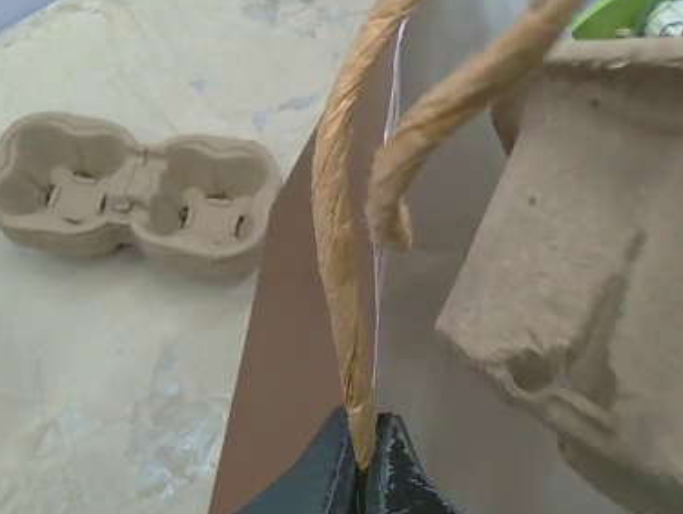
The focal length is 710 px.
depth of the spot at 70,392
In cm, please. About 54.3 centimetres
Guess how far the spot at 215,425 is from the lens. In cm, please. About 53.0 centimetres
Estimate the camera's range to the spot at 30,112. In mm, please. About 675 millimetres
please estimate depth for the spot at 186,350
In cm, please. About 56.0 centimetres
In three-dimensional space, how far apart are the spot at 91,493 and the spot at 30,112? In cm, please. About 35.6 centimetres
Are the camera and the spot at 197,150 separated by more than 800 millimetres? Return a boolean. False
